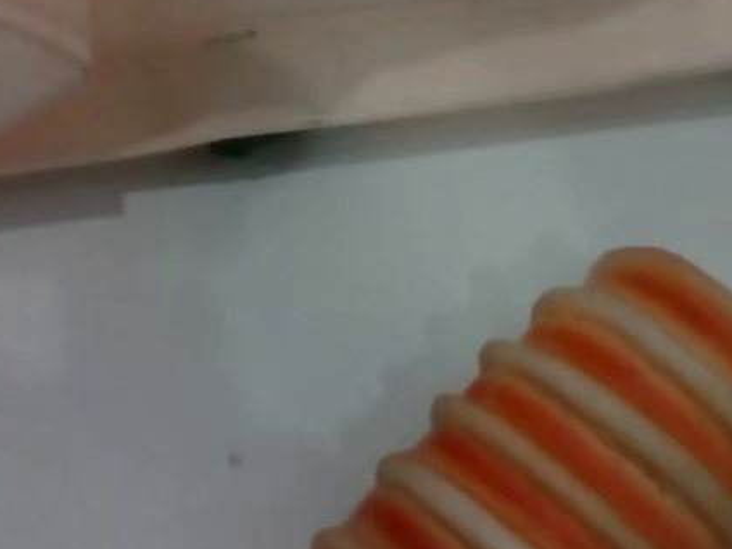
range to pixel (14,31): 18.2cm.
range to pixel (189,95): 23.3cm.
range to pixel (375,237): 23.8cm.
